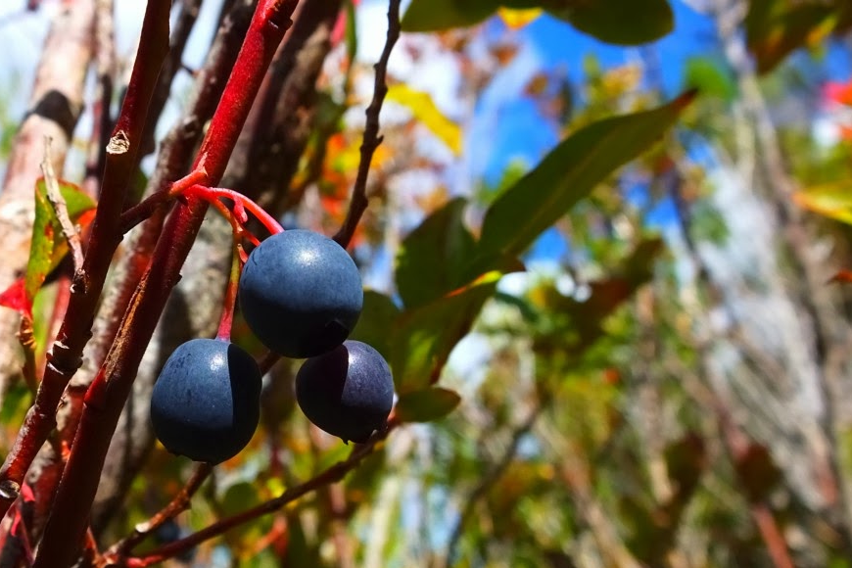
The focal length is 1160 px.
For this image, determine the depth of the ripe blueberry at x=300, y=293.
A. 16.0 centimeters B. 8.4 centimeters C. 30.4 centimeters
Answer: B
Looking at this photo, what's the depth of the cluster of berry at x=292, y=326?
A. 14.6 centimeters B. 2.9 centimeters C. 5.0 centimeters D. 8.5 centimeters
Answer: D
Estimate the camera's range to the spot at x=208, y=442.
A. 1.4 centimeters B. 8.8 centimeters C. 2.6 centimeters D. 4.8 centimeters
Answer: B
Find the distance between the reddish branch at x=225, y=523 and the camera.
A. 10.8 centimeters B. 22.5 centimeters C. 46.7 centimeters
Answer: A
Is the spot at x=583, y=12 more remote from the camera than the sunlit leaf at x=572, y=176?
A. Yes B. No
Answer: A
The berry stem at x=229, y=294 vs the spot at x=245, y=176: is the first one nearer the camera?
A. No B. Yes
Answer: B
